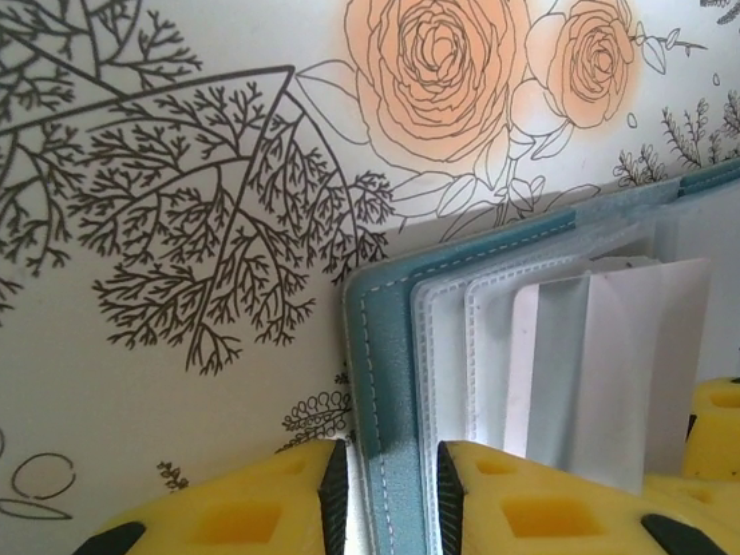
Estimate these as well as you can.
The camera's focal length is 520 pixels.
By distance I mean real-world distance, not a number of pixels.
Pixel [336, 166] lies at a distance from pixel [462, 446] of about 51 millimetres.
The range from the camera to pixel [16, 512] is 73 millimetres.
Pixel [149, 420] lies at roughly 79 millimetres from the camera.
